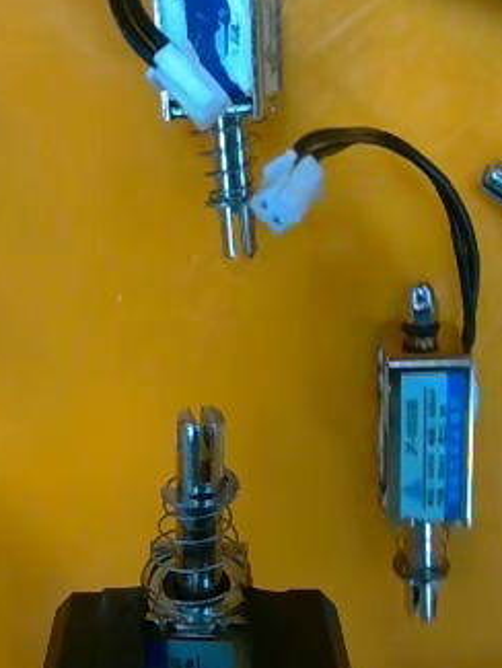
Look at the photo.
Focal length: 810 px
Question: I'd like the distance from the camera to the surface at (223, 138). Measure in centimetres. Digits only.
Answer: 11.8

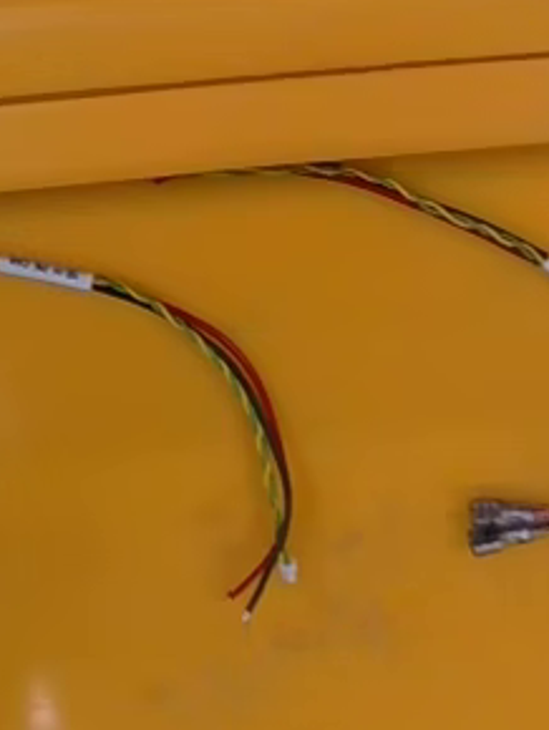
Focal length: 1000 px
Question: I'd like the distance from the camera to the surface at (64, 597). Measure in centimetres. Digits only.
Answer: 28.3

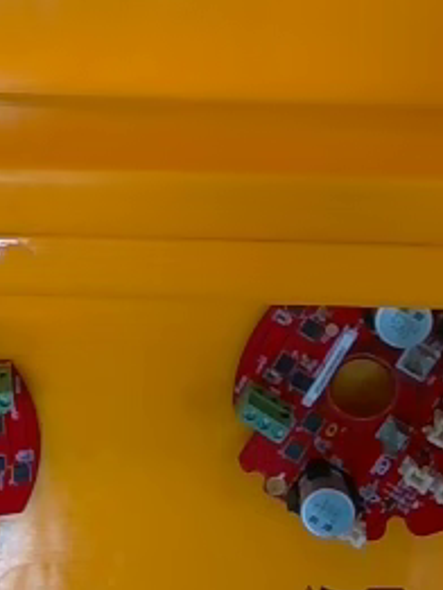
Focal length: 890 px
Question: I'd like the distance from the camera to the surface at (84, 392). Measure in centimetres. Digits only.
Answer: 28.0

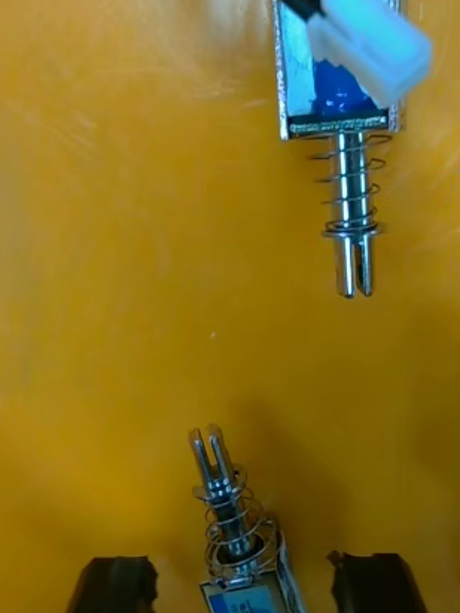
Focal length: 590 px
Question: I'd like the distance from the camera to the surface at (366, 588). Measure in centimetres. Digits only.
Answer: 8.8

